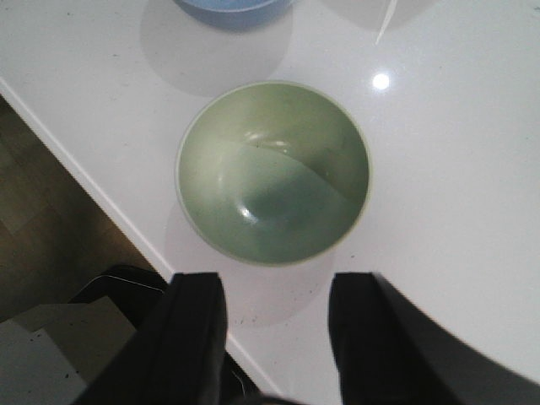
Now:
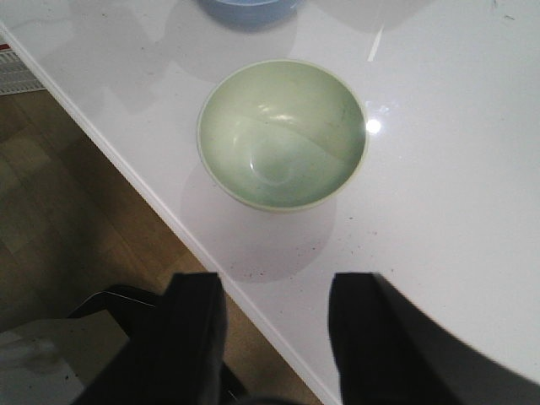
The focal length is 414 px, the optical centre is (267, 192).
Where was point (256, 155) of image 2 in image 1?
[246, 187]
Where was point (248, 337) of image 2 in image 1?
hidden
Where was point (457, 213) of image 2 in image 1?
[471, 247]
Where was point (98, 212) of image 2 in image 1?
hidden
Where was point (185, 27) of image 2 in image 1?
[164, 27]
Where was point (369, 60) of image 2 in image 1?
[375, 64]
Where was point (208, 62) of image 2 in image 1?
[191, 70]
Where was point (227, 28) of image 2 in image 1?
[212, 27]
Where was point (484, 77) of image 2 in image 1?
[507, 82]
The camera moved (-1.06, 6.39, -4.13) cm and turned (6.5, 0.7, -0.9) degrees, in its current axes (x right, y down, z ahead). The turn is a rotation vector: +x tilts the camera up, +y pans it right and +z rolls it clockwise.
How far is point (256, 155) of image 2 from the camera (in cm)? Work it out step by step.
Match in image 1: (246, 187)
Lens distortion: small
Corrected for the turn = (246, 187) rotated by (-6.5, -0.7, 0.9) degrees = (241, 234)
Shift in y = 234 - 155 = 79 px
Pixels from centre = 234 - 192 = 42 px
Depth = (focal length × move down - pixels from centre × move ahead) / shift = (414 × 6.39 - 42 × (-4.13)) / 79 = (2645.46 - (-173.46)) / 79 = 2818.92 / 79 = 35.7 cm
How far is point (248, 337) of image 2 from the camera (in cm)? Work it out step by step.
Match in image 1: hidden, so can't triangulate
Depth ≈ 105.7 cm
